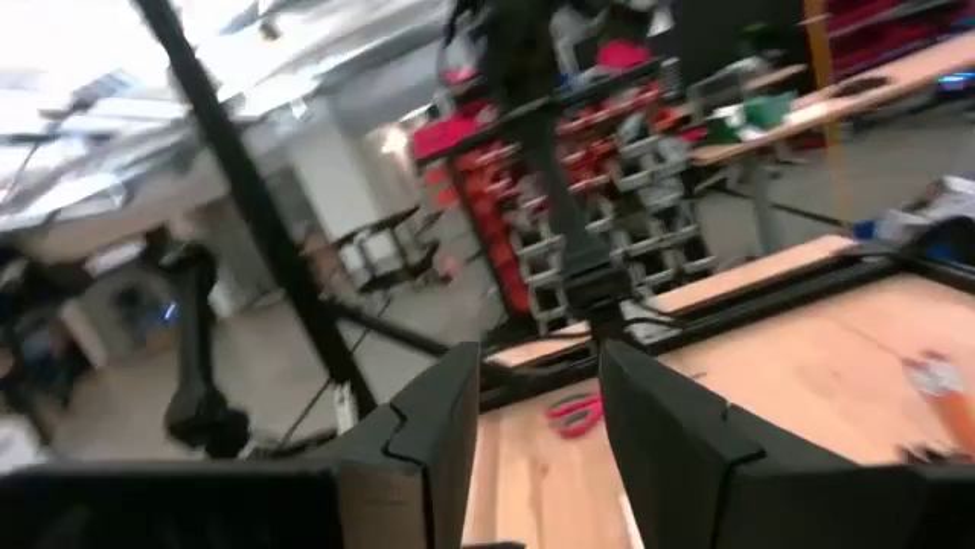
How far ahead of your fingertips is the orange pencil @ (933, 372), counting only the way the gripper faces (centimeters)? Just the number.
12.4
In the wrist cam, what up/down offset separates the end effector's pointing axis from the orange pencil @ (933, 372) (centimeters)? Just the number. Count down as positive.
7.9
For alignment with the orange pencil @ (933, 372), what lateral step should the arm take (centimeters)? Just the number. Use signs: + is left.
-21.9
